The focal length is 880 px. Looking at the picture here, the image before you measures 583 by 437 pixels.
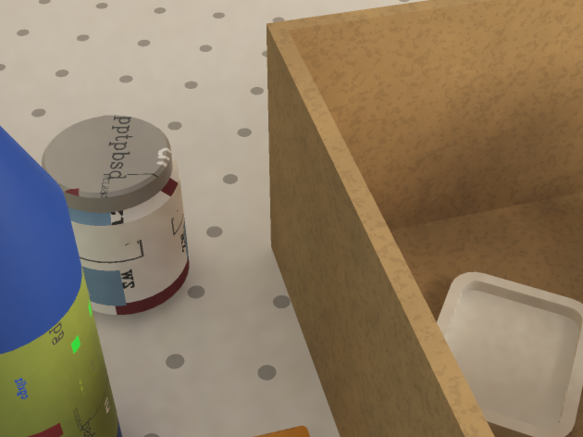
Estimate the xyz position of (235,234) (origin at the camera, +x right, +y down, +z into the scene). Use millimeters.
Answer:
(-38, 11, 596)

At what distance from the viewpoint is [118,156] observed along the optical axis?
19.53 inches

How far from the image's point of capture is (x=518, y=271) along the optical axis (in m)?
0.567

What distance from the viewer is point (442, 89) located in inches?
20.57

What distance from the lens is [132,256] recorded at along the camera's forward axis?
1.658 ft

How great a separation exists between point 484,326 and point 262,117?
0.840ft

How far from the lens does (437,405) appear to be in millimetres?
309

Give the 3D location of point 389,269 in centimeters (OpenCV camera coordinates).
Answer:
(3.8, 2.0, 34.1)

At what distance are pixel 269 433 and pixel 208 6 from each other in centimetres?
45.8

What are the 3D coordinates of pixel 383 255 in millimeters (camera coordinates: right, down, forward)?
(36, 14, 346)

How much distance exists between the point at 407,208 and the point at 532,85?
0.113 m

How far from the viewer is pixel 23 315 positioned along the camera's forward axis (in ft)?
1.082

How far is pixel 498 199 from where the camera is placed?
1.980 feet

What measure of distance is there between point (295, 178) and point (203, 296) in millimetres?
125

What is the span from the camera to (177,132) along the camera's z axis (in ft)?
2.216

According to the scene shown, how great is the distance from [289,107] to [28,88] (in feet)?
1.122

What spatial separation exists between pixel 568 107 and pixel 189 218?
26.2 centimetres

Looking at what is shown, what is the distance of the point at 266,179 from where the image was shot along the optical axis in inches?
25.07
